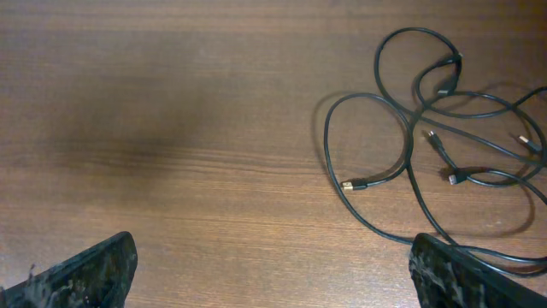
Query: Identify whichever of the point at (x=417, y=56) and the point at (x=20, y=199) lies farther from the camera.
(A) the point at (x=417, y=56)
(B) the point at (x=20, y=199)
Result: A
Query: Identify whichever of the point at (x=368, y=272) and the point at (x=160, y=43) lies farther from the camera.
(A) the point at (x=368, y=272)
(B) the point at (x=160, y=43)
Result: B
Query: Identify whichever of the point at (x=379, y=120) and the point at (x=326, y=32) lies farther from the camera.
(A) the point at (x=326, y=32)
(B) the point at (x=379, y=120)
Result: A
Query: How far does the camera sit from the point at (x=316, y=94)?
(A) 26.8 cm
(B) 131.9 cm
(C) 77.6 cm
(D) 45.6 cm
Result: D
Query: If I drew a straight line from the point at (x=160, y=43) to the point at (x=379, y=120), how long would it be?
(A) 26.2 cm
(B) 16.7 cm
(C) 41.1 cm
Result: C
